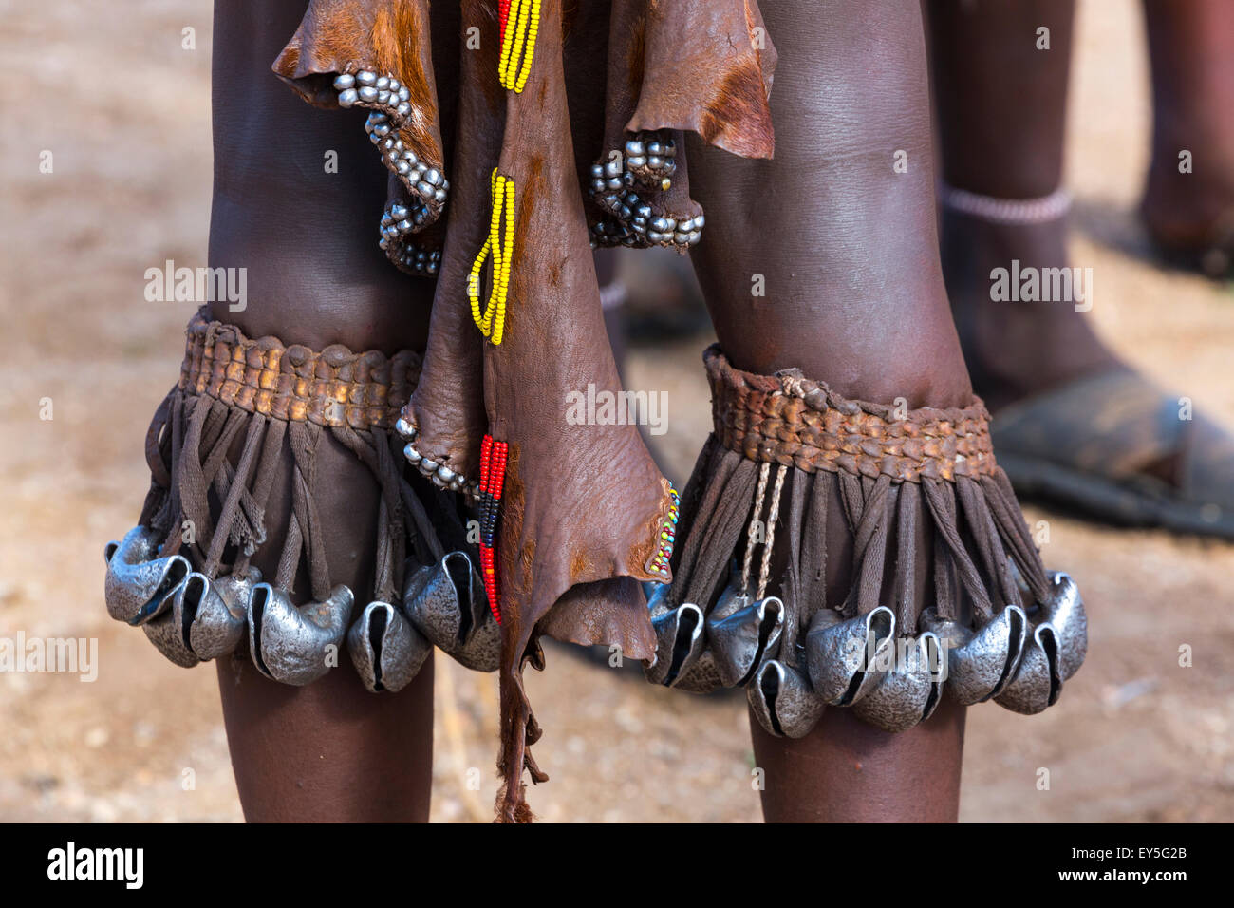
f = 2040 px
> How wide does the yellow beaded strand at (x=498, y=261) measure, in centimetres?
1.6 cm
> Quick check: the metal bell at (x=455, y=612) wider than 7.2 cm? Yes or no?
No
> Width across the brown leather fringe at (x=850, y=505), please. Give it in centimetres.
15.7 cm
